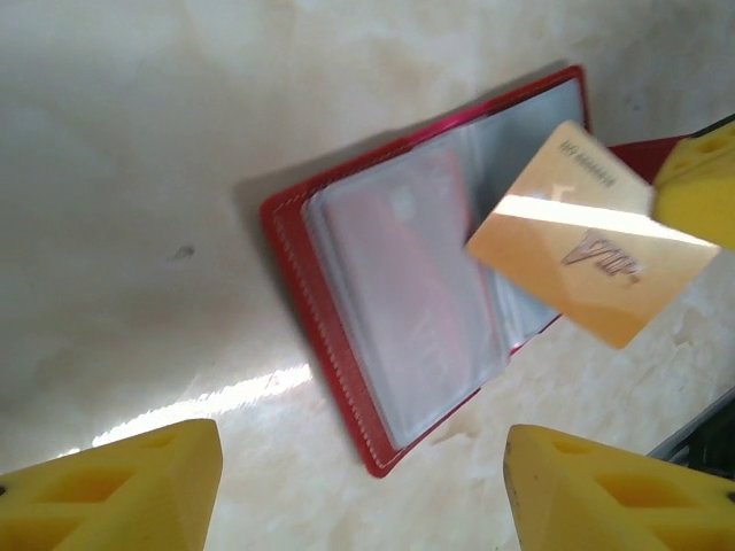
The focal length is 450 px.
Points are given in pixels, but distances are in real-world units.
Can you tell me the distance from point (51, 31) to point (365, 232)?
90mm

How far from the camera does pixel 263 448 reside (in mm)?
140

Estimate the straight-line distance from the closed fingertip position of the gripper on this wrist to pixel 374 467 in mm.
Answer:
68

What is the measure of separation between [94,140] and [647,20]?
0.855 ft

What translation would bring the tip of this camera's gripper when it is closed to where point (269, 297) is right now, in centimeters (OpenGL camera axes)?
(-2.8, 2.9, -4.1)

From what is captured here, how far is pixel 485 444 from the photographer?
0.198 m

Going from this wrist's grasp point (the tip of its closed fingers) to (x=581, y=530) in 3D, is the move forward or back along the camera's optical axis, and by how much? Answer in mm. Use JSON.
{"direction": "back", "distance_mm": 30}

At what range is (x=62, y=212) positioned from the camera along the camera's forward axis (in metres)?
0.104

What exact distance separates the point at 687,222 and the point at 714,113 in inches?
7.44

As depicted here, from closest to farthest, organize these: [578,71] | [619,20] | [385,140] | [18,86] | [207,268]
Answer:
[18,86] < [207,268] < [385,140] < [578,71] < [619,20]

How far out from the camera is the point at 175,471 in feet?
0.238

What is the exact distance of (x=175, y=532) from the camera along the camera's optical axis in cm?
7.3

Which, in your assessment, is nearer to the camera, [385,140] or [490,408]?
[385,140]

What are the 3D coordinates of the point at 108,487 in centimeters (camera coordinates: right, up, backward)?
(-4.0, -3.3, -7.2)

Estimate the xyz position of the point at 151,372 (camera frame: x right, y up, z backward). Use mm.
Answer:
(-55, -25, -119)

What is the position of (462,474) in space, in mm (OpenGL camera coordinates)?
(44, -83, -192)

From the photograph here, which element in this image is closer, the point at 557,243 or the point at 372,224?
the point at 372,224

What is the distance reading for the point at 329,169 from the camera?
5.47 inches

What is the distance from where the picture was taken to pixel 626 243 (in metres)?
0.161

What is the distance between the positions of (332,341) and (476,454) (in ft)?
0.326

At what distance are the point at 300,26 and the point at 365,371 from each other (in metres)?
0.106

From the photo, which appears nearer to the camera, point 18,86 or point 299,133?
point 18,86

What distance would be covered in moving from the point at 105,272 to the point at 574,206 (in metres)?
0.145

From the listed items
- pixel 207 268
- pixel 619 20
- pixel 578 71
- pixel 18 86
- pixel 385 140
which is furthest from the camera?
pixel 619 20

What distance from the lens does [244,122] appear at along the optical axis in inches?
4.89

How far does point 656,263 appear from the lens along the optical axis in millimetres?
164

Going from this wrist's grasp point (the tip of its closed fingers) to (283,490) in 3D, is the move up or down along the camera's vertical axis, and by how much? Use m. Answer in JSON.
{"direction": "down", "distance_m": 0.034}
